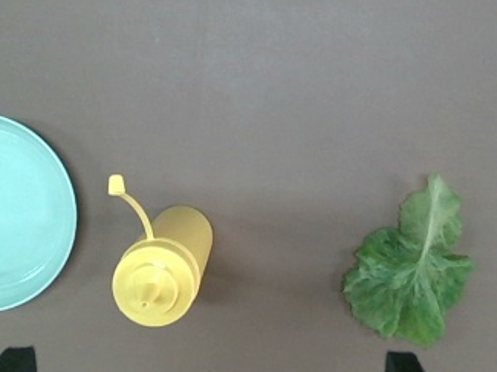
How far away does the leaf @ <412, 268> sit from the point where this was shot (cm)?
57.8

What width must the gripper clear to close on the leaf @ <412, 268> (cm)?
10.7

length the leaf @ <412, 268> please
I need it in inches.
6.3

